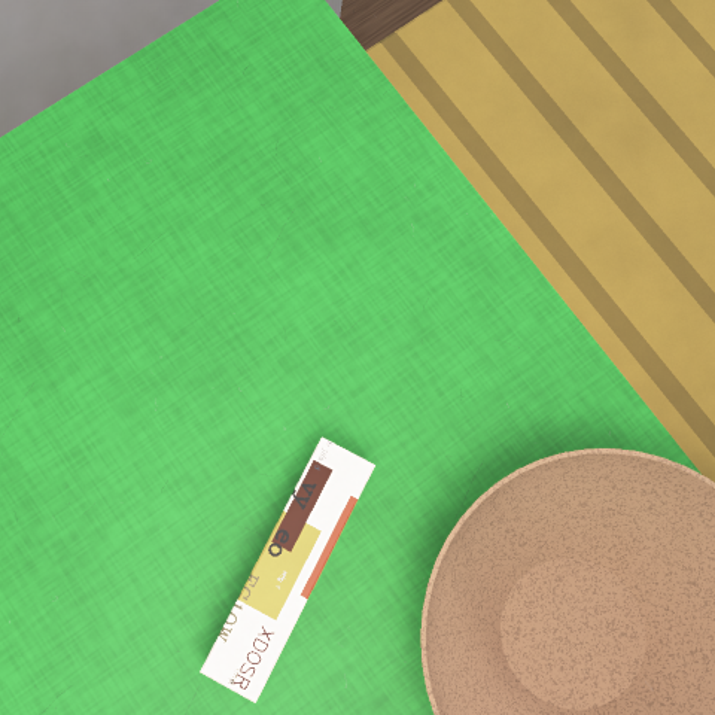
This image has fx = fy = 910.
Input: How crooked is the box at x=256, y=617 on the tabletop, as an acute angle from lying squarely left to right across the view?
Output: 63 degrees
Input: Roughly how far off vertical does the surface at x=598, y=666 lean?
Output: 90 degrees
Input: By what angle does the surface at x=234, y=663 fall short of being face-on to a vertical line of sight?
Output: 0 degrees
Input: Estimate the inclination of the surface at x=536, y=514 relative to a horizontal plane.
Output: 48 degrees
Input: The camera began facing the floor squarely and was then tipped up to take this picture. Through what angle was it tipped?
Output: 13 degrees
